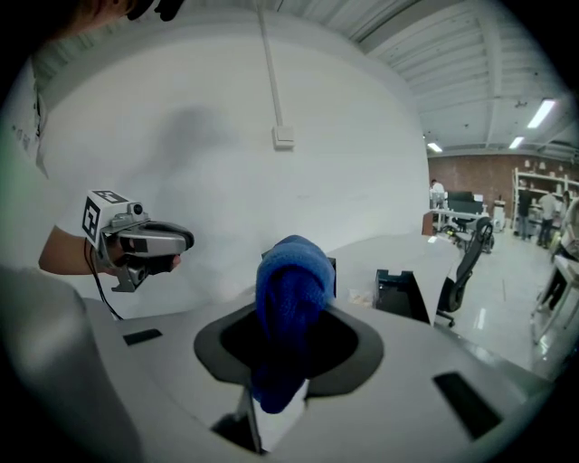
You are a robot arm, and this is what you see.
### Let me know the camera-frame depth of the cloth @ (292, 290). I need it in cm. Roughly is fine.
8cm.

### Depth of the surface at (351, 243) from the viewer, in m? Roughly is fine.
0.79m.

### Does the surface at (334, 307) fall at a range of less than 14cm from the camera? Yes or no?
Yes.

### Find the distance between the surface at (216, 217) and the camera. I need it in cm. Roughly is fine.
50cm.

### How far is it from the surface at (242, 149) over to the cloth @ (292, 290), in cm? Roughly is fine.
57cm.

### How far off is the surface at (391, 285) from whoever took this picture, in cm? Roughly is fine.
40cm.

